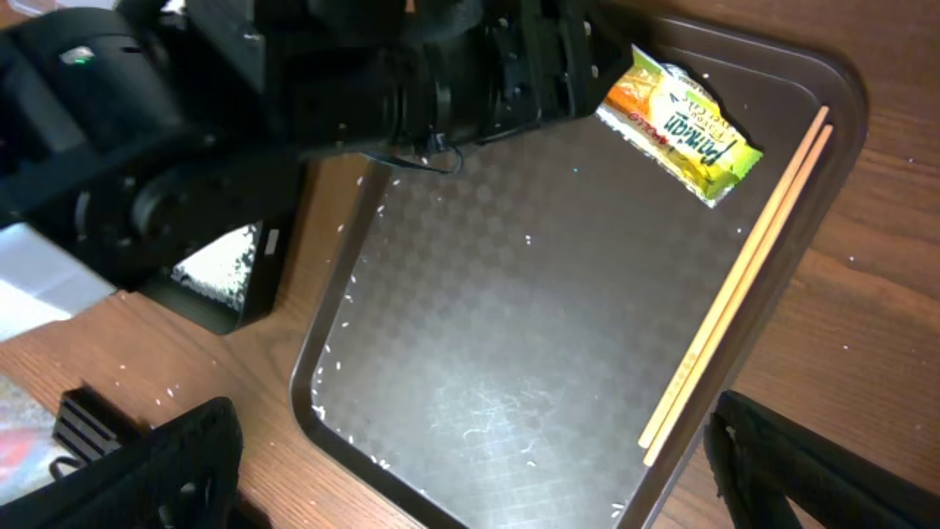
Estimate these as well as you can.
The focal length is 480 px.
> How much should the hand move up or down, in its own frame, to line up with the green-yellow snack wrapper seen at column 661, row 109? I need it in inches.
up 1.3 in
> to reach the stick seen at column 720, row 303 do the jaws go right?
yes
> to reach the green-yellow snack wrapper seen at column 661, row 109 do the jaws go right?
yes
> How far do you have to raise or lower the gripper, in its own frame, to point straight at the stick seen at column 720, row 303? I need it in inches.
down 3.2 in
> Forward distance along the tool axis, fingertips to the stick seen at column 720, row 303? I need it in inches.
7.8 in
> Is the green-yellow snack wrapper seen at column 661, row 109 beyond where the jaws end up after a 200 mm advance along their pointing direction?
yes
